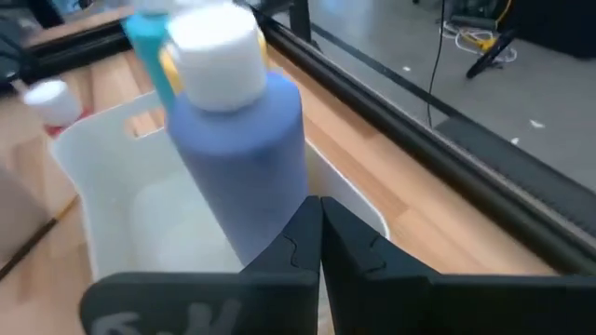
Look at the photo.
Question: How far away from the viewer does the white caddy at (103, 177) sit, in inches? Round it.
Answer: 9

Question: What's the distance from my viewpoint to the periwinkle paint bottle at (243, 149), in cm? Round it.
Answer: 9

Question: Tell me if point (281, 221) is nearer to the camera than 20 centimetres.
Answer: yep

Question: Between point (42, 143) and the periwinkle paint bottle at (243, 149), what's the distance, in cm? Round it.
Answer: 35

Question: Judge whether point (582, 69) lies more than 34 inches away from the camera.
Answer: yep

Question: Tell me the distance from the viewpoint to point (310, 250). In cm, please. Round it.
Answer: 7

